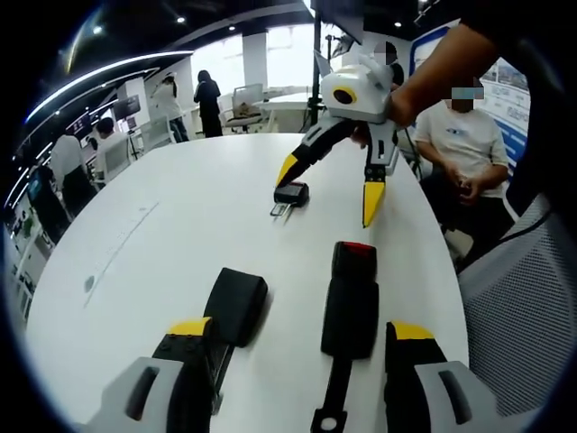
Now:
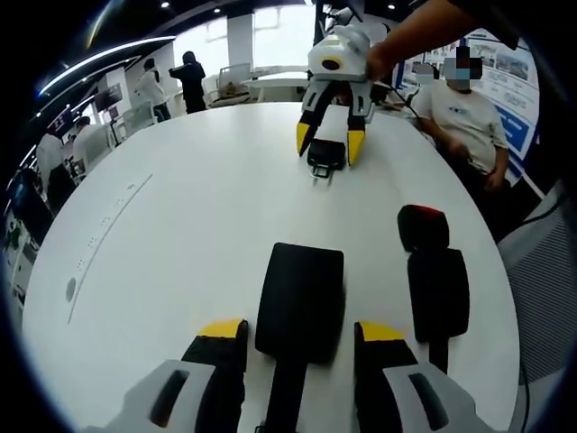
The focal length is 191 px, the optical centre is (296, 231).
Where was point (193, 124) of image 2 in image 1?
[202, 151]
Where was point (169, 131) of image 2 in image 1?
[180, 156]
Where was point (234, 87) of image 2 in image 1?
[247, 108]
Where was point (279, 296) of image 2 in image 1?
[219, 300]
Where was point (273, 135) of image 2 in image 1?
[259, 172]
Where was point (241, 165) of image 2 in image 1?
[226, 201]
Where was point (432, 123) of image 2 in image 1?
[430, 146]
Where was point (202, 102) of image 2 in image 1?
[217, 120]
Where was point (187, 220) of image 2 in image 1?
[181, 243]
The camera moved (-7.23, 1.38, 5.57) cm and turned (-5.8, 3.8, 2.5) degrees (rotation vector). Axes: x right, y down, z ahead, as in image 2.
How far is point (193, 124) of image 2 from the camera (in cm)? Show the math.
In image 1: (202, 151)
Lens distortion: too large to triangulate
Estimated depth ≈ 44.0 cm
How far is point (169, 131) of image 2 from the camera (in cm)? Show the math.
In image 1: (180, 156)
Lens distortion: too large to triangulate
Estimated depth ≈ 44.1 cm
